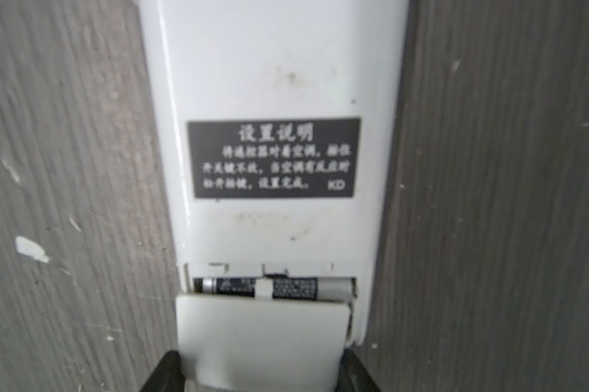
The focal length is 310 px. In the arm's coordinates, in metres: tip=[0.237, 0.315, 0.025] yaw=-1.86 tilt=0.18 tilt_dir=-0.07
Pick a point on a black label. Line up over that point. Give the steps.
Black label: pixel (252, 159)
Where the gripper would land: (256, 367)
Error right in the picture ≈ 0.000 m
Error up in the picture ≈ 0.063 m
Picture right, in the arm's axes = (cos(yaw), sin(yaw)) = (cos(-1.86), sin(-1.86)) = (-0.285, -0.958)
Picture up, in the arm's axes = (-sin(yaw), cos(yaw)) = (0.958, -0.285)
Move = error right × picture right + error up × picture up = 0.000 × (-0.285, -0.958) + 0.063 × (0.958, -0.285) = (0.060, -0.018) m
Target = tip + move = (0.237, 0.315) + (0.060, -0.018) = (0.297, 0.297) m
Length of the move = √(0.060² + (-0.018)²) = 0.063 m
Lined up before moving (within 0.02 m)? 0.063 ≥ 0.02, so no
